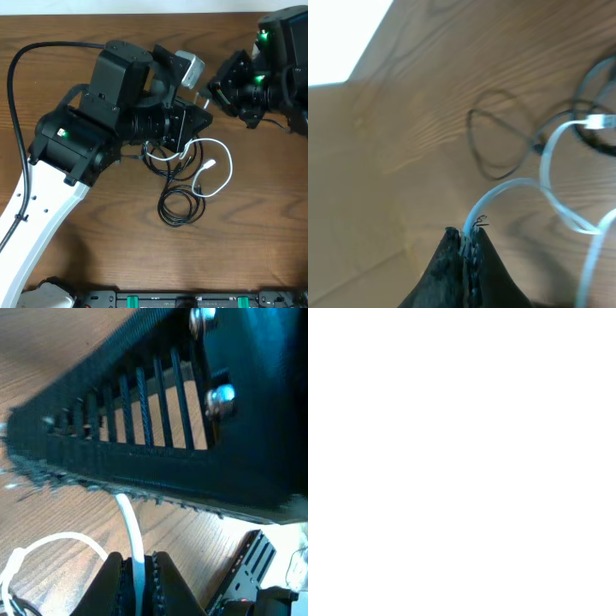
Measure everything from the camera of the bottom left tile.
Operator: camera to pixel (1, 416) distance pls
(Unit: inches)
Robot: 16.5 inches
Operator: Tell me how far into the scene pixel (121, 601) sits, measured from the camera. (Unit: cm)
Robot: 7.2 centimetres
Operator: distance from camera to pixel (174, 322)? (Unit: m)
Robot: 0.071 metres
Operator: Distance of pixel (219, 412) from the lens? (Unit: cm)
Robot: 6.5 centimetres
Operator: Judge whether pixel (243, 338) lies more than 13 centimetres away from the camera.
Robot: no
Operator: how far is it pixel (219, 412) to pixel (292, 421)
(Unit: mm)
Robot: 14 millimetres
